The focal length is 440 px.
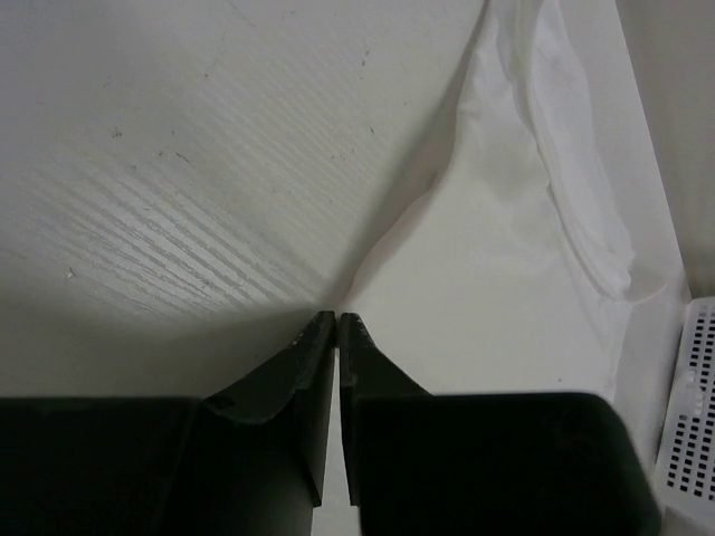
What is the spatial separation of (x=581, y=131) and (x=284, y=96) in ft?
0.819

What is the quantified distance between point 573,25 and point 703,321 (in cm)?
50.7

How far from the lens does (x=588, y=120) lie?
1.013 feet

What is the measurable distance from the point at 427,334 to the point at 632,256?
0.325 m

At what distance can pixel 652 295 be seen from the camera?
1.574 feet

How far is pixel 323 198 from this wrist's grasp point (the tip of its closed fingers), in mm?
43

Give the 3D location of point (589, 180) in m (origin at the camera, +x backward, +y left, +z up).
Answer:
(-0.319, -0.177, 0.069)

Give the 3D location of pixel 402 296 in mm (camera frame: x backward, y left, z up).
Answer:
(-183, -22, -9)

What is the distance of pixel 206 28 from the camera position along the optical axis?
0.385ft

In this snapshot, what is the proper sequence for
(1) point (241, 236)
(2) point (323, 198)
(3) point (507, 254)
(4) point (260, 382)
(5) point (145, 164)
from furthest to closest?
1. (3) point (507, 254)
2. (2) point (323, 198)
3. (1) point (241, 236)
4. (5) point (145, 164)
5. (4) point (260, 382)

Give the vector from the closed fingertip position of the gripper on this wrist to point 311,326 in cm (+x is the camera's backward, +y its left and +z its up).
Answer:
(2.2, 0.6, 0.1)

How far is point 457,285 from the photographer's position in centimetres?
21.1

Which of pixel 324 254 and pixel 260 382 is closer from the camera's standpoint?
pixel 260 382

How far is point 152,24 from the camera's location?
108 mm

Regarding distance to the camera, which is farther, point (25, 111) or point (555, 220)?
point (555, 220)

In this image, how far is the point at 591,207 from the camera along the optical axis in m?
0.327

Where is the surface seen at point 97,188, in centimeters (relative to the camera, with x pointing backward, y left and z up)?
(-10.3, 6.0, 2.1)

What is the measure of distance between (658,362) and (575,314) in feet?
0.993

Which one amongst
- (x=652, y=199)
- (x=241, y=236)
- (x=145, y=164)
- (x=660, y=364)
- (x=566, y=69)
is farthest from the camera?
(x=660, y=364)

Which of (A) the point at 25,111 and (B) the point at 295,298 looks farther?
(B) the point at 295,298

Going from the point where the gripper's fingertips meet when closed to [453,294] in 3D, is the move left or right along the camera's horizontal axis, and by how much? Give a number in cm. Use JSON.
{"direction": "right", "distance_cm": 5.4}

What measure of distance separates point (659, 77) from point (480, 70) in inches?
11.53

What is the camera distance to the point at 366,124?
6.34 inches

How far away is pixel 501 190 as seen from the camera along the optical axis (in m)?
0.232

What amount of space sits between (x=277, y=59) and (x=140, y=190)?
0.059 meters

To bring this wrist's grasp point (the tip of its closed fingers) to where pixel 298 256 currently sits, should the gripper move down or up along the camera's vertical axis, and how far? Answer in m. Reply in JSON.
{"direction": "up", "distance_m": 0.023}

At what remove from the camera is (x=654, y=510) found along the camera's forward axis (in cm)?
2.9
